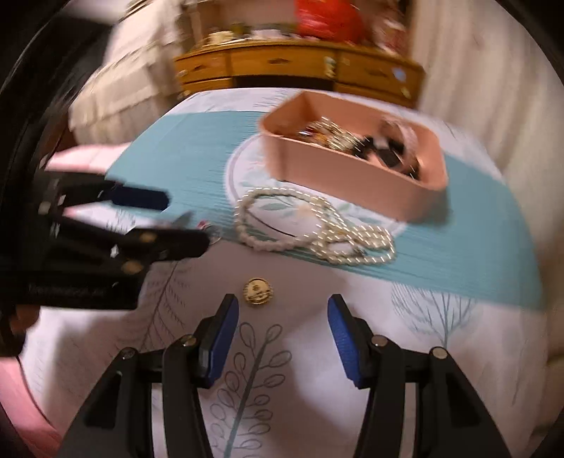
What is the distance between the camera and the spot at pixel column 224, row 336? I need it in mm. approximately 86 mm
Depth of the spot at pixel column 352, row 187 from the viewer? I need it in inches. approximately 6.6 in
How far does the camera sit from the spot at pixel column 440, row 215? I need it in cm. approximately 17.3 cm
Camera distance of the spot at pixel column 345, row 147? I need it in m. approximately 0.209 m
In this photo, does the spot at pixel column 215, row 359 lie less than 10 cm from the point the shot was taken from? yes
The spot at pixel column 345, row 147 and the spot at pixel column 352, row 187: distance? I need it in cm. approximately 7.1 cm
